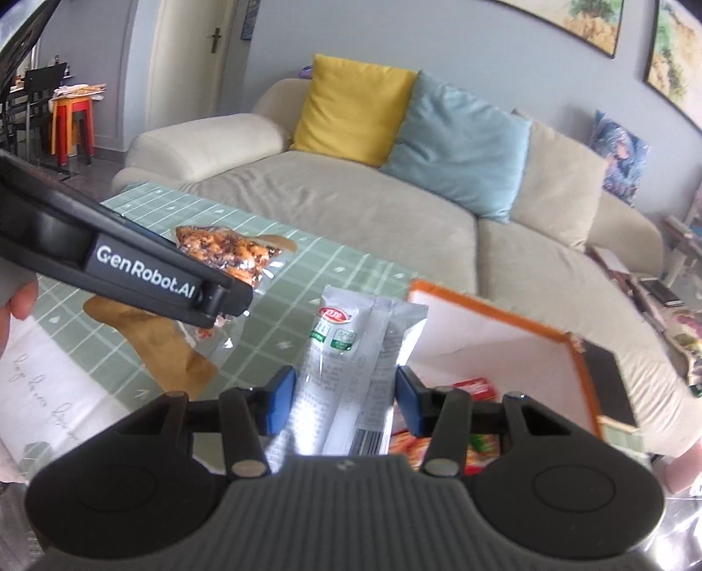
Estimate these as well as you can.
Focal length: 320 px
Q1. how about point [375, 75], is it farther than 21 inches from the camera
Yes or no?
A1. Yes.

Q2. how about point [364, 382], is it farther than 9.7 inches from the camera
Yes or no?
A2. No.

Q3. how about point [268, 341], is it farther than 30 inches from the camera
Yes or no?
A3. No.

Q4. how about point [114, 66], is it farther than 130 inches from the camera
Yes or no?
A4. No.

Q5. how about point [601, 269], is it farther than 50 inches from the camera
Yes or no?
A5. No.

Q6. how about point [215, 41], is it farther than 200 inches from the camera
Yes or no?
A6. No.

